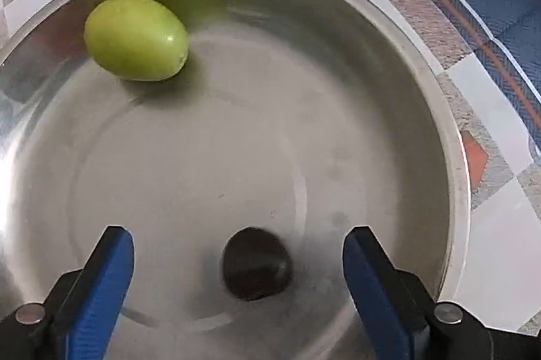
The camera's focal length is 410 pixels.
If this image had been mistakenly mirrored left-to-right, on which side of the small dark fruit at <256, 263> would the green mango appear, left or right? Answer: right
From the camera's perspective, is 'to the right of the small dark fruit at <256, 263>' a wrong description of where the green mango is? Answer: yes
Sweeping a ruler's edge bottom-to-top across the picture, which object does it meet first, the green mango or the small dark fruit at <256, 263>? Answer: the small dark fruit
